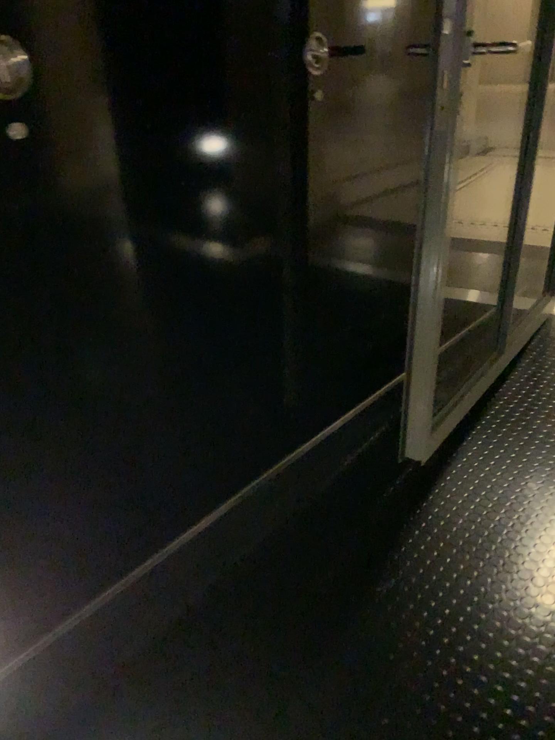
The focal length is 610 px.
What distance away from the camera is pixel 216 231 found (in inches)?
47.5

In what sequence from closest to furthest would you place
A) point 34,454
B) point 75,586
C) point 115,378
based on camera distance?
point 34,454, point 115,378, point 75,586

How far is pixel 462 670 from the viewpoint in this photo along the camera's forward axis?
127 centimetres

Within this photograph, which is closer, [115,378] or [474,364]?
[115,378]

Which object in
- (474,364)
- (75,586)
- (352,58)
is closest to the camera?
(75,586)

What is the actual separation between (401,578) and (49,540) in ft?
2.77

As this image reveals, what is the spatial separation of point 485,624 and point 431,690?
0.22m

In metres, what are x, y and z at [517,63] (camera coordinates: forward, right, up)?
(1.75, 0.69, 0.85)

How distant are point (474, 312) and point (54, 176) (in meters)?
1.62

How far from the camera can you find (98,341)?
106cm

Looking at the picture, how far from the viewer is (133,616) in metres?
1.35

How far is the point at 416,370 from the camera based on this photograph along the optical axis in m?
1.62

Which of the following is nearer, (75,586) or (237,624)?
(75,586)

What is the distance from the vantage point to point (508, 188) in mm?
1917

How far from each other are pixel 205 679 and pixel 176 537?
299mm

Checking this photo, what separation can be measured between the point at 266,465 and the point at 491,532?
62 centimetres

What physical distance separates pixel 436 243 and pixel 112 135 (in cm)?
85

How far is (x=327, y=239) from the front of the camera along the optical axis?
4.88ft

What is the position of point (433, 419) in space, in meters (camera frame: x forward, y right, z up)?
(1.84, 0.47, -0.17)

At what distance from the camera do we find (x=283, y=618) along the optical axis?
1.41 m

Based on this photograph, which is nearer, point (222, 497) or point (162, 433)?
point (162, 433)

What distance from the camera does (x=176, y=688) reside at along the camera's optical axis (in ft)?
4.23

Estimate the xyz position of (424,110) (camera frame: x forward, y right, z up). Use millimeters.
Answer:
(1630, 397, 673)
